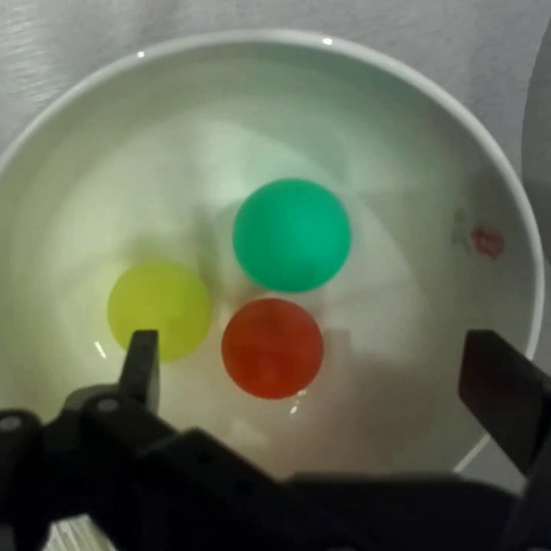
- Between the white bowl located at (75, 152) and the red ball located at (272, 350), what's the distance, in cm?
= 9.7
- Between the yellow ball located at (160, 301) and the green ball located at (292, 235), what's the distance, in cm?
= 5.3
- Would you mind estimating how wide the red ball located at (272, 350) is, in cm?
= 3.8
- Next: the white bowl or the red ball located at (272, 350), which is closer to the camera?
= white bowl
